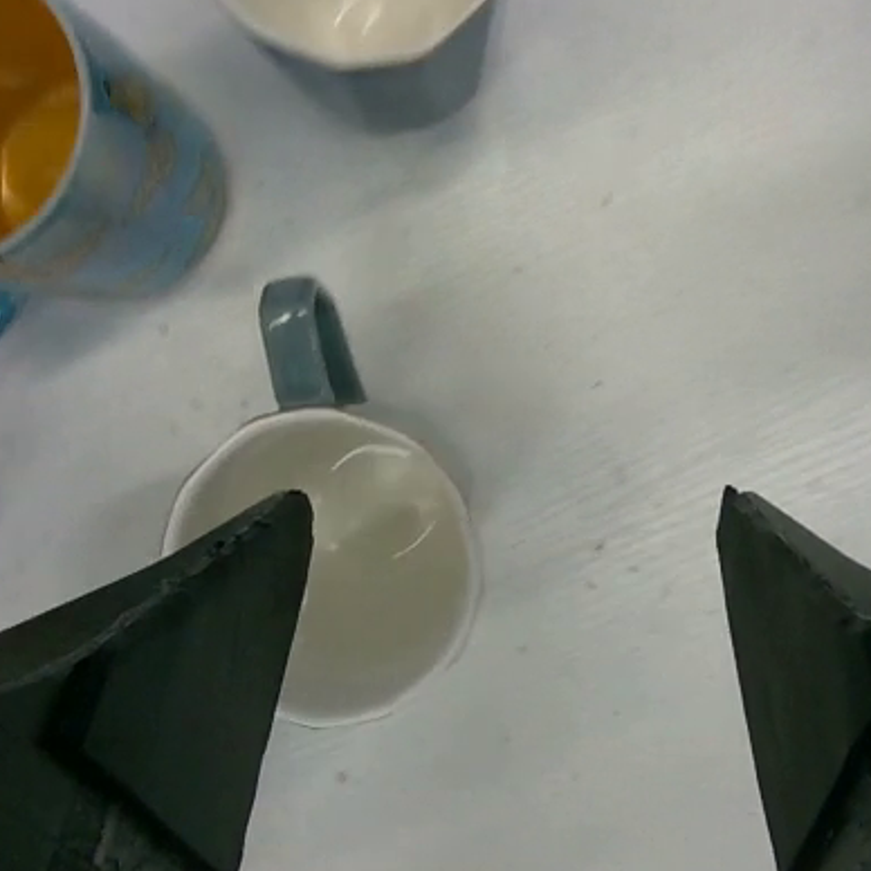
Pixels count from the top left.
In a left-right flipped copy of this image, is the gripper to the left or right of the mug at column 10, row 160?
left
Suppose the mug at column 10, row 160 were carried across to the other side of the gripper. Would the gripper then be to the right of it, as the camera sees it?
no
